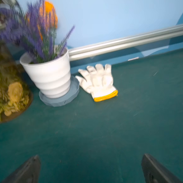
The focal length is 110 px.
<question>How far does the hand need to go straight ahead to be even with the white flower pot at (50, 75)?
A. 53.2 cm
B. 17.8 cm
C. 91.8 cm
D. 30.8 cm</question>
<answer>B. 17.8 cm</answer>
<question>Say the move that gets the fingers lined up with the white flower pot at (50, 75).
A. right: 10.0 cm, then up: 0.3 cm
B. left: 10.0 cm, then up: 0.3 cm</question>
<answer>B. left: 10.0 cm, then up: 0.3 cm</answer>
<question>How far should the end effector advance along its axis to be level with the white glove at (97, 82)?
A. 34.1 cm
B. 23.8 cm
C. 48.9 cm</question>
<answer>B. 23.8 cm</answer>
<question>Looking at the gripper, is the white glove at (97, 82) off to its left or its right?
A. right
B. left</question>
<answer>A. right</answer>
